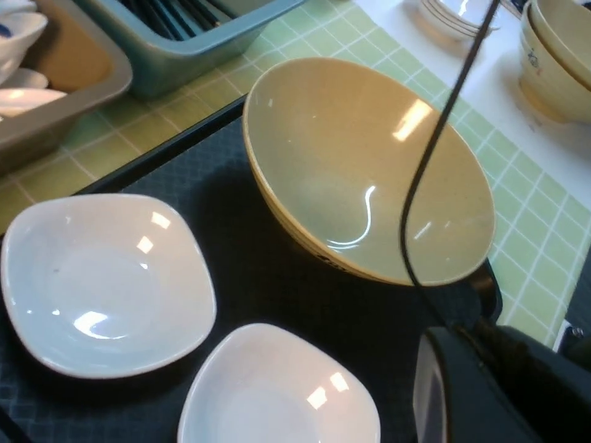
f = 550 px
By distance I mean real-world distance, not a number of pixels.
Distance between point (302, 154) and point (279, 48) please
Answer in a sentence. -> I get 19.0 cm.
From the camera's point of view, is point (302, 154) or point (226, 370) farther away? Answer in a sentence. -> Point (302, 154) is farther.
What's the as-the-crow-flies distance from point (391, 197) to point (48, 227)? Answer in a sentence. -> I'd say 29.5 cm.
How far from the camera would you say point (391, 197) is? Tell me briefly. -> 51.0 cm from the camera.
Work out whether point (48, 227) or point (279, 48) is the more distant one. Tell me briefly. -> point (279, 48)
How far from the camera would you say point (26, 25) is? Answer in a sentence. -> That's 37.3 cm.
